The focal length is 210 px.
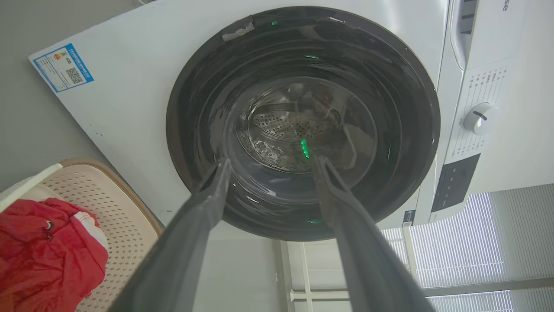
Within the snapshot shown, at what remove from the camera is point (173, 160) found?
0.443 m

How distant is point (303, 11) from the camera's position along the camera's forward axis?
0.947 ft

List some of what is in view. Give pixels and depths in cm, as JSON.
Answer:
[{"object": "basket", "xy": [120, 217], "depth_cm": 45.6}]

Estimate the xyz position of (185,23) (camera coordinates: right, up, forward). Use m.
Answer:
(-0.144, 0.200, 0.333)

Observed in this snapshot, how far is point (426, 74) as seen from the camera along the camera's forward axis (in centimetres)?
30.9

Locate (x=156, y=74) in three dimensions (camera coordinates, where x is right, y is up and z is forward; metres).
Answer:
(-0.221, 0.136, 0.385)

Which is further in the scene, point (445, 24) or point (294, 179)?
point (294, 179)

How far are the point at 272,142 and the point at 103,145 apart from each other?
40.7cm

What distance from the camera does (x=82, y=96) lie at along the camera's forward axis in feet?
1.418

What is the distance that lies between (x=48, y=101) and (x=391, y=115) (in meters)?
0.705

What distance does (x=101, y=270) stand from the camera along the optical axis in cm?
40.9

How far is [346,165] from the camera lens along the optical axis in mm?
476

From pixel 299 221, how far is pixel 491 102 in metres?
0.454

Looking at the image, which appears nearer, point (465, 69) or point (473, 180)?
point (465, 69)

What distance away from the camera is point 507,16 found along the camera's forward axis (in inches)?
11.79

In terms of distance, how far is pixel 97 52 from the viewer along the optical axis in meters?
0.376

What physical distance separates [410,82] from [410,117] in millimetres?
63
